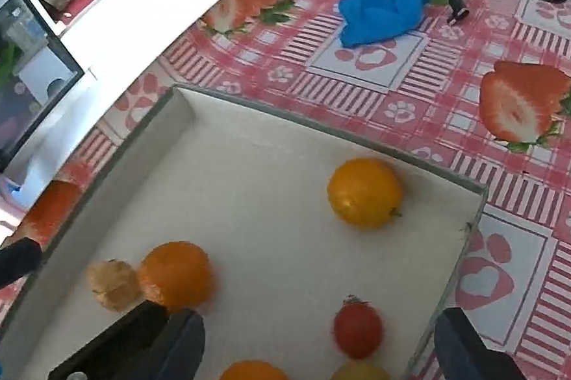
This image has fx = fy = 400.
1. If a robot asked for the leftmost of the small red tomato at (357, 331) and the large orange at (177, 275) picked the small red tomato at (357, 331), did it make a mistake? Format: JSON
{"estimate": "yes"}
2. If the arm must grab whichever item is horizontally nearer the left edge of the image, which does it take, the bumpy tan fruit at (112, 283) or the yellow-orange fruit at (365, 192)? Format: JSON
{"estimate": "the bumpy tan fruit"}
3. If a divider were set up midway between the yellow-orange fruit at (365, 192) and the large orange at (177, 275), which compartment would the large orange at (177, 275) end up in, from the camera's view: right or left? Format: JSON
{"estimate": "left"}
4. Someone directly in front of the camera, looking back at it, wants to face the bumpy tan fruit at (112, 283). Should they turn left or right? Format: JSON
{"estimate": "right"}
